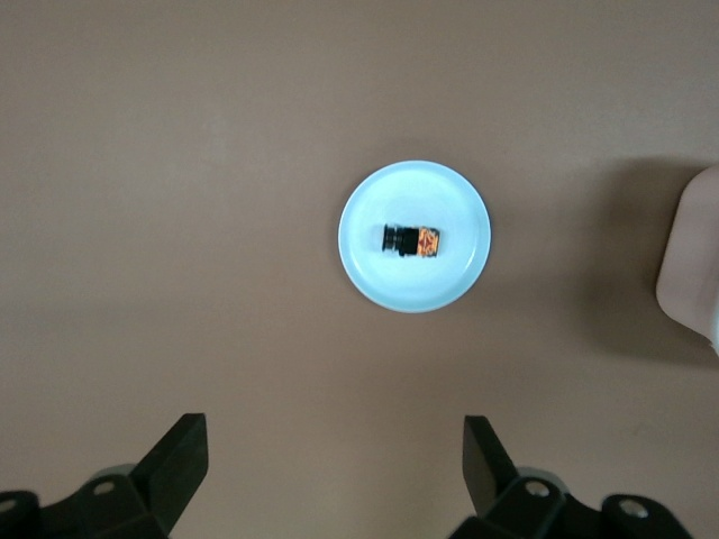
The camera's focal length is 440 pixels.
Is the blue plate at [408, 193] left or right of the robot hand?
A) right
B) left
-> A
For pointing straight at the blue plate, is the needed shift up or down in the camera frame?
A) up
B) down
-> A
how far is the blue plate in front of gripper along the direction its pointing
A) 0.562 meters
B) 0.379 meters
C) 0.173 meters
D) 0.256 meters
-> B
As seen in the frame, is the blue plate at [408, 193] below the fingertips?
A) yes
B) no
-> B
